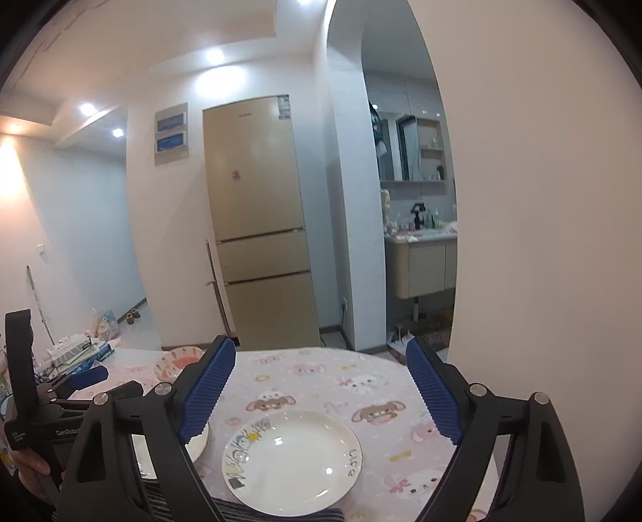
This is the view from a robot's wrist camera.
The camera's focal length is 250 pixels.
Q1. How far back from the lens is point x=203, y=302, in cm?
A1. 183 cm

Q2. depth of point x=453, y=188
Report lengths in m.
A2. 1.94 m

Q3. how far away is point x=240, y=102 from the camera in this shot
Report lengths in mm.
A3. 1113 mm

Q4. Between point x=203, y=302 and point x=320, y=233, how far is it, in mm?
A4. 1093 mm

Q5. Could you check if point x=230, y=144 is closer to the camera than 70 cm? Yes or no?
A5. No

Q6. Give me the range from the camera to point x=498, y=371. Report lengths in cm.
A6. 37 cm

